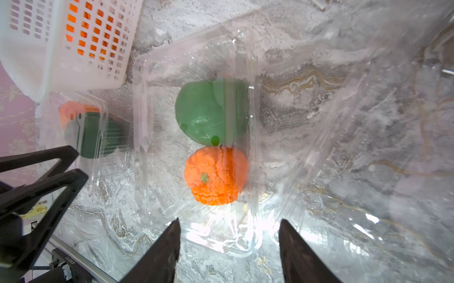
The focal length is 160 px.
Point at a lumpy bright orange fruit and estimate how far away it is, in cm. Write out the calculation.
Position in the image: (216, 166)
Endpoints: (215, 147), (215, 205)
Size in pixels = 205 − 147 = 58 px
True size ≈ 5.3 cm
Depth = focal length × true size / size in pixels = 160 × 5.3 / 58 = 14.6 cm
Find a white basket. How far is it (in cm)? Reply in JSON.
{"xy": [67, 40], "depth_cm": 18.1}
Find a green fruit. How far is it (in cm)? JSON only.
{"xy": [211, 104], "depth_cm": 13.9}
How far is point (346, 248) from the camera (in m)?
0.143
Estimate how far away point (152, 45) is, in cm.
25.4
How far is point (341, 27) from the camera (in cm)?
14.2
